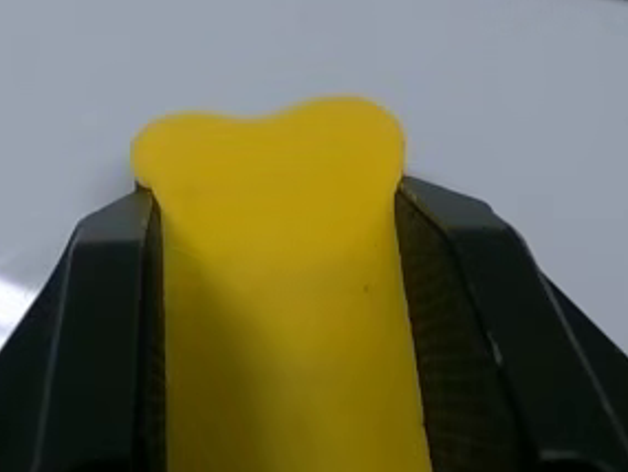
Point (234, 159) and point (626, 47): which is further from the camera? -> point (626, 47)
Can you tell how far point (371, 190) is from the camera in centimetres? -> 10.2 centimetres
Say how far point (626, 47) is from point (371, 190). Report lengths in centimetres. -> 5.5 centimetres
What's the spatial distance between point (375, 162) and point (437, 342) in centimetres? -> 2.5 centimetres
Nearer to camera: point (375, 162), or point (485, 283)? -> point (485, 283)
